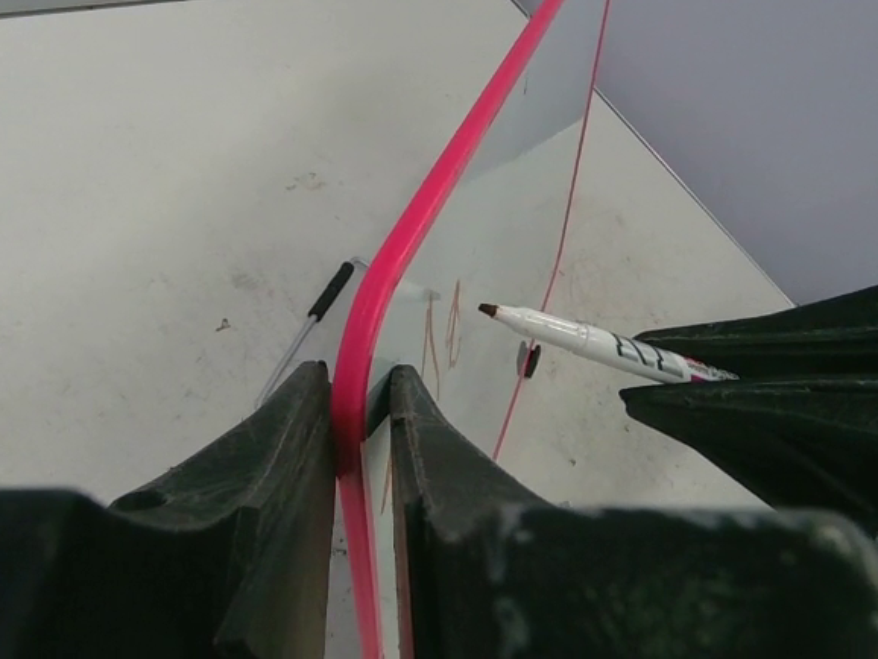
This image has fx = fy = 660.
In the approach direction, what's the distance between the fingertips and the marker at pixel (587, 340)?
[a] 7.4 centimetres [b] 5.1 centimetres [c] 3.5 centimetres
[c]
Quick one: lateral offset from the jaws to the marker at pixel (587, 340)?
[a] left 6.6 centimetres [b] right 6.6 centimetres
[b]
